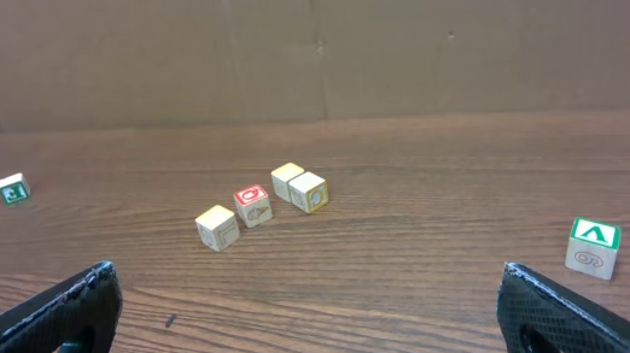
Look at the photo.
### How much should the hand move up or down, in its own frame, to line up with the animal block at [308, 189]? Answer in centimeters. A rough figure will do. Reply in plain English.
The up/down offset of the animal block at [308, 189] from the tool axis, in the gripper's frame, is 15 centimeters down.

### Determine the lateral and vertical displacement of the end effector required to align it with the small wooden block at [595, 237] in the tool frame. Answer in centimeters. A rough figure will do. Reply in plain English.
The alignment correction needed for the small wooden block at [595, 237] in the gripper's own frame is 22 centimeters right and 12 centimeters down.

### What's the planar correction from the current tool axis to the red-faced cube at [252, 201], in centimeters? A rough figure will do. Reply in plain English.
To line the gripper up with the red-faced cube at [252, 201] in its own frame, it should move 6 centimeters left and 16 centimeters down.

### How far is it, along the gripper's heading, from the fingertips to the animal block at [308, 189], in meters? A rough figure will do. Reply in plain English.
Only counting the approach direction, the animal block at [308, 189] is forward of the fingertip plane by 0.29 meters.

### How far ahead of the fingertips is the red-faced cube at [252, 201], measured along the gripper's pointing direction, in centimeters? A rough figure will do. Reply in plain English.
The remaining forward travel before the fingers are even with the red-faced cube at [252, 201] is 28 centimeters.

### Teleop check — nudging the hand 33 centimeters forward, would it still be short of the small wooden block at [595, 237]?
No

